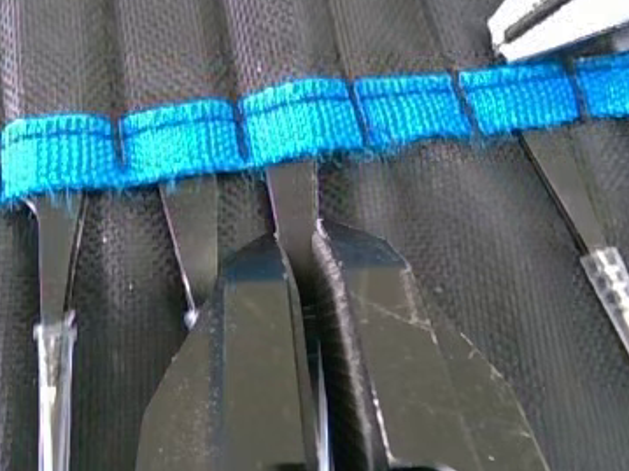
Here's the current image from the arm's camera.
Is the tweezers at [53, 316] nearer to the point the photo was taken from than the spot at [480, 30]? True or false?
True
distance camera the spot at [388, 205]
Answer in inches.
~4.2 in
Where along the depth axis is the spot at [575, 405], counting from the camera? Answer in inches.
~4.1 in
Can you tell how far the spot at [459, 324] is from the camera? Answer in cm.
~10.4 cm
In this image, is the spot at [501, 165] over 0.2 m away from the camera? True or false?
False
